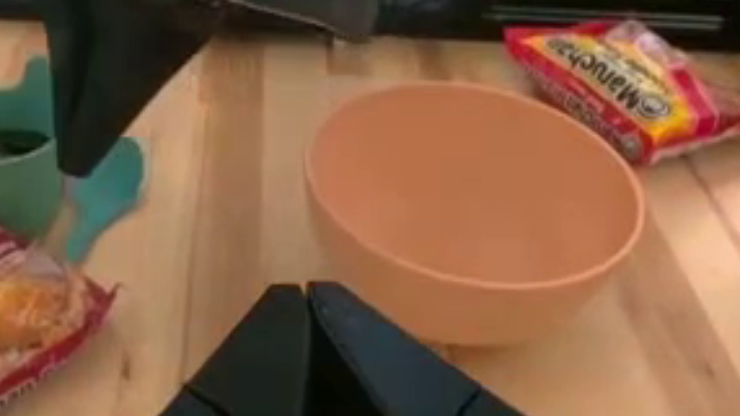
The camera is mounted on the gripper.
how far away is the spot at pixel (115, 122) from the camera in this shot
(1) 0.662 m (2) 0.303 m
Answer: (2)
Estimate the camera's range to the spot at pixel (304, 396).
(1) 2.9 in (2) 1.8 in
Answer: (1)
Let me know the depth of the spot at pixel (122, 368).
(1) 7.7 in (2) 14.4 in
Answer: (2)
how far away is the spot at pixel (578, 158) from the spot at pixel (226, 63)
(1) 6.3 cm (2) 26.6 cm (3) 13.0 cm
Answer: (2)
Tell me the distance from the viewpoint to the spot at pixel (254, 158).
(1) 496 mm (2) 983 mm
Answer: (1)
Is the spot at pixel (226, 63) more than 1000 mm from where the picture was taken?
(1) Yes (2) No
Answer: (2)
